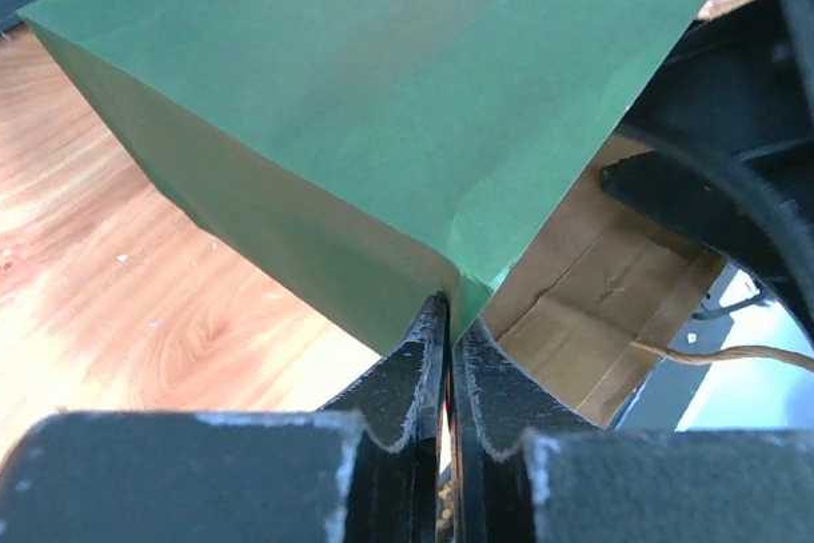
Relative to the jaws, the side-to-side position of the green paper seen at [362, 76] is 0.023 meters to the left.
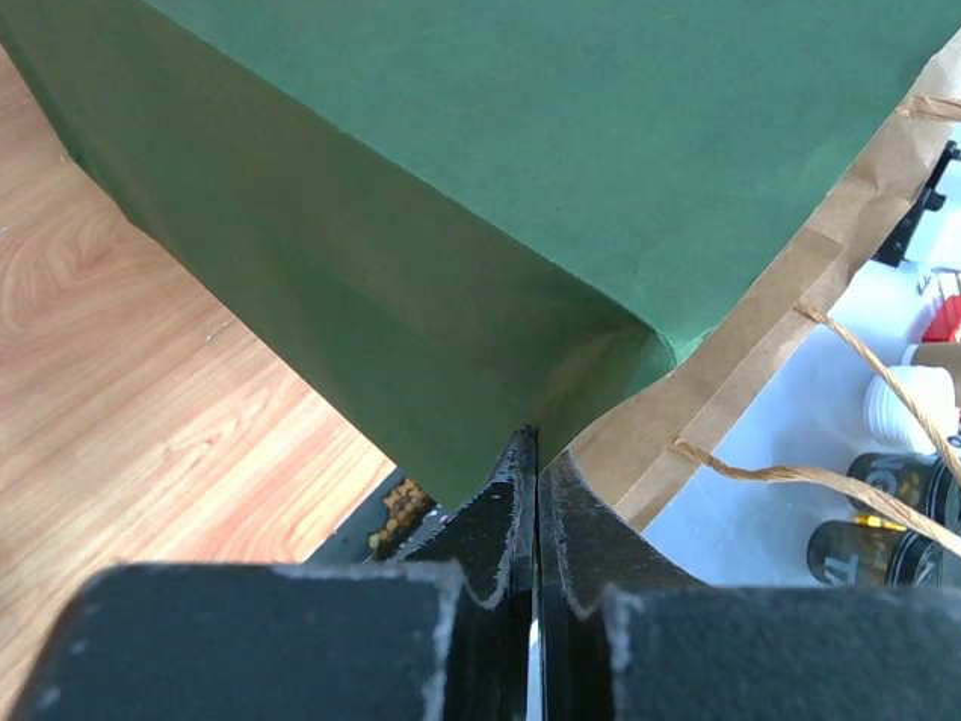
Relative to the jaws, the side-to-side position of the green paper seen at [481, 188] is 0.010 meters to the left.
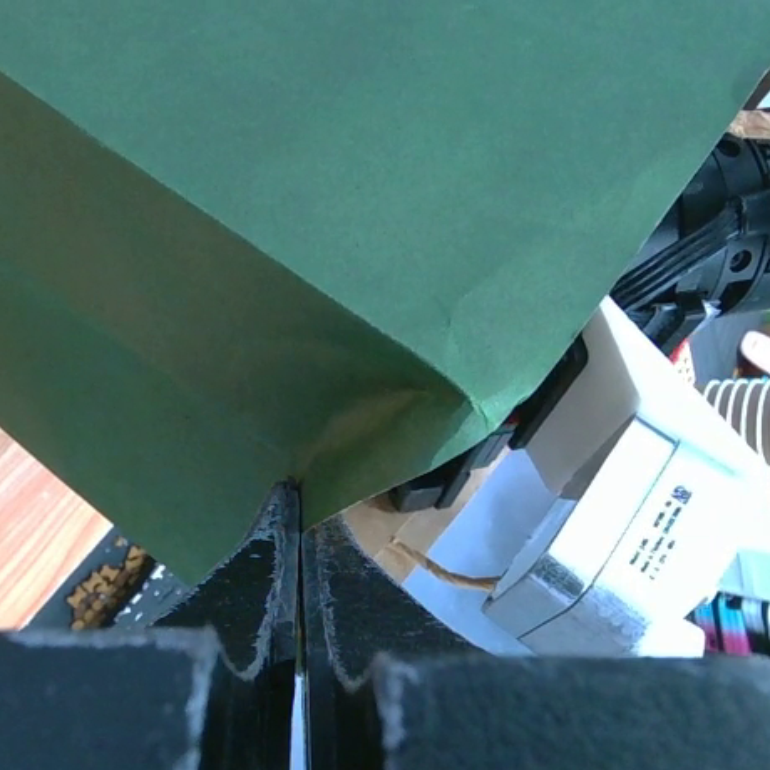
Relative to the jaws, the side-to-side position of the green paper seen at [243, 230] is 0.009 meters to the left.
